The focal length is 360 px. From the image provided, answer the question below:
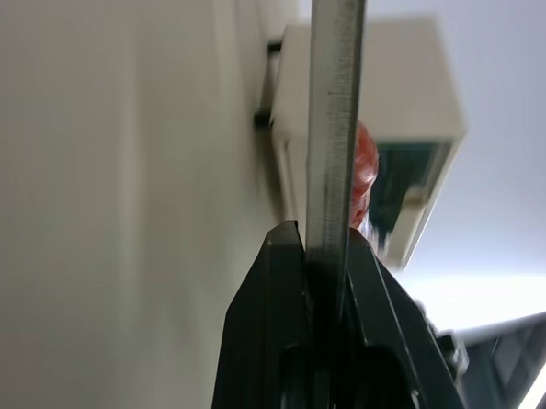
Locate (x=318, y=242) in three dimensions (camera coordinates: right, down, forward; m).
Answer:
(0.008, 0.007, 0.064)

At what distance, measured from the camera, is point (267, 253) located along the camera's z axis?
0.235 feet

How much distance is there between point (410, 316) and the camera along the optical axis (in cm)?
6.0

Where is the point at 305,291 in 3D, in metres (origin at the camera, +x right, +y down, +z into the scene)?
(0.006, 0.015, 0.064)

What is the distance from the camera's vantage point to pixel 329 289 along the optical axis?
0.211 ft

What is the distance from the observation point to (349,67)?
0.055 m

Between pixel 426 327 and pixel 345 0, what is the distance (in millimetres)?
54

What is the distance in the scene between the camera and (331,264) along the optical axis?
6.4cm

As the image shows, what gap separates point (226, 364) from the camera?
0.058 m

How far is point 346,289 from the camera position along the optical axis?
64 mm

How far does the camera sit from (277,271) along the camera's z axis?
0.218 feet

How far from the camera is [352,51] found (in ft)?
0.181

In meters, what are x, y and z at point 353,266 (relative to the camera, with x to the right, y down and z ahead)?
(0.015, 0.012, 0.068)

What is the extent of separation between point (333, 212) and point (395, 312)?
0.020 metres
